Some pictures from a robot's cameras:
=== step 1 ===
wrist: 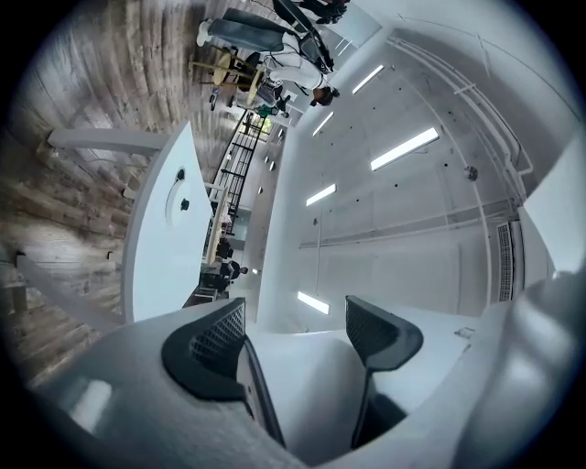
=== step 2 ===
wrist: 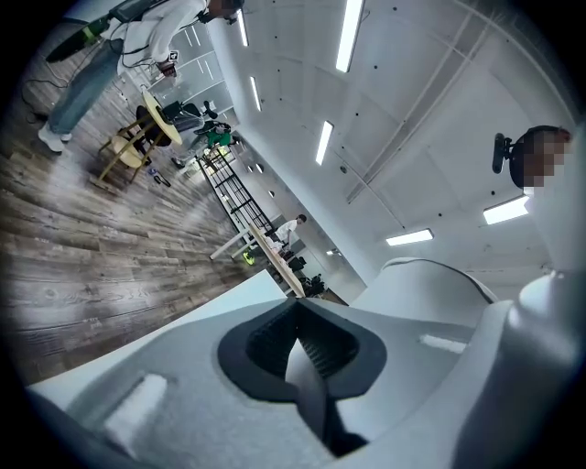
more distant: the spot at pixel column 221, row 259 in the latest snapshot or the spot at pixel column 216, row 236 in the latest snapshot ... the spot at pixel column 216, row 236 in the latest snapshot
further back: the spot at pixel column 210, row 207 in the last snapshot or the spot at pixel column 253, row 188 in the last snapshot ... the spot at pixel column 253, row 188 in the last snapshot
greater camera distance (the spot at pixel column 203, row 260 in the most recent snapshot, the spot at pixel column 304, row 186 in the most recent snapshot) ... the spot at pixel column 304, row 186 in the most recent snapshot
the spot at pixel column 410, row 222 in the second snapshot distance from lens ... 2.44 m
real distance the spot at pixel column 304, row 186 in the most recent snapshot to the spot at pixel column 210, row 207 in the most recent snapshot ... 2.79 m
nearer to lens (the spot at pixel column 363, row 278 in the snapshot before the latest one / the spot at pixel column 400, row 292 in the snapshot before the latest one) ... the spot at pixel column 400, row 292 in the snapshot before the latest one
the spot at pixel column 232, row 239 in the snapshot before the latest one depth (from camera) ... 6.22 m
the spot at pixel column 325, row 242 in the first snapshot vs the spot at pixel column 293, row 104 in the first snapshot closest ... the spot at pixel column 325, row 242 in the first snapshot
